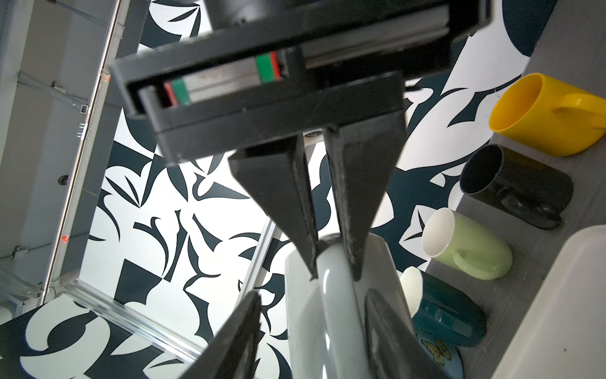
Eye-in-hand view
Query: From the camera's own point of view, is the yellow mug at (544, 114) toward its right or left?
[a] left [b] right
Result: [b] right
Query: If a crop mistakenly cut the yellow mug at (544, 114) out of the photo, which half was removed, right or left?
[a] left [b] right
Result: [b] right
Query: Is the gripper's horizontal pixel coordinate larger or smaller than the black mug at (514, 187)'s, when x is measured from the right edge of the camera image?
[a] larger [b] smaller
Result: [a] larger
